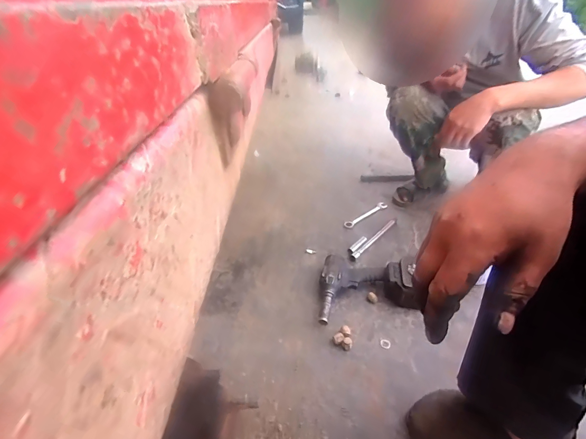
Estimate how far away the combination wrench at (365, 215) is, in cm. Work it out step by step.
Edges: (344, 227), (386, 203)
Actual size across the line of sight ≈ 16.6 cm
Apparent size = √((386 - 344)² + (227 - 203)²) = 48 px
Focal length ≈ 330 px
Distance = focal length × actual size / apparent size = 330 × 16.6 / 48 = 114.1 cm
